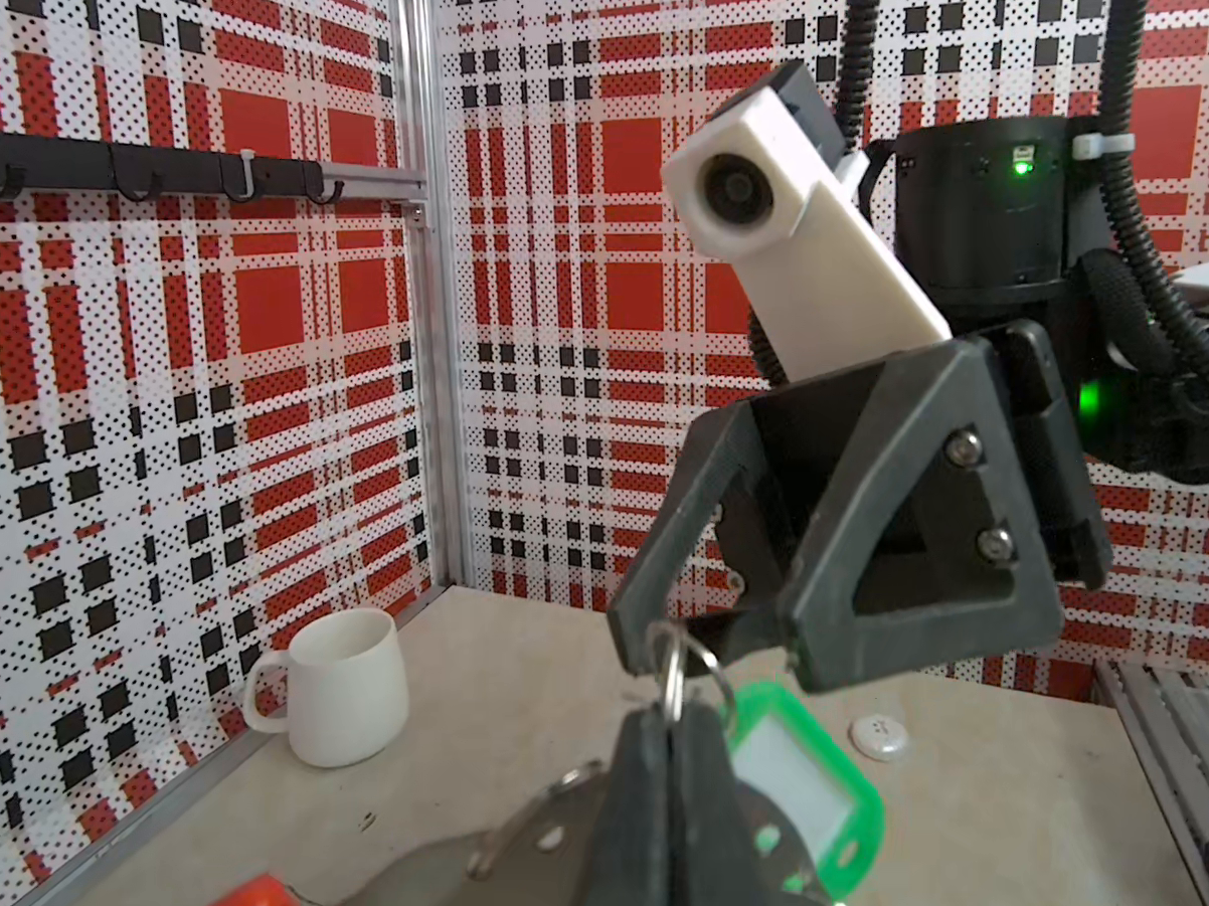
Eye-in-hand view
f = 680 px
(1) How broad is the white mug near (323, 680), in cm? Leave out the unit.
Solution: 14.3
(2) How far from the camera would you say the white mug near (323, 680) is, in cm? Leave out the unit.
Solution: 53.7
